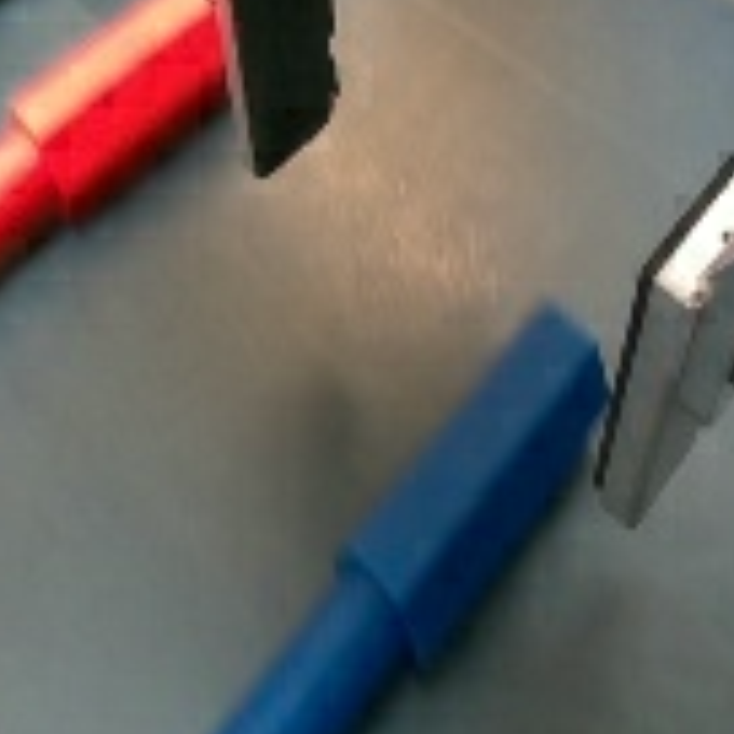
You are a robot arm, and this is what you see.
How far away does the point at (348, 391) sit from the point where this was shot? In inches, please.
7.0 inches

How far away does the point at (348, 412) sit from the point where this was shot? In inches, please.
6.9 inches

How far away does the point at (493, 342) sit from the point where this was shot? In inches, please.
7.2 inches

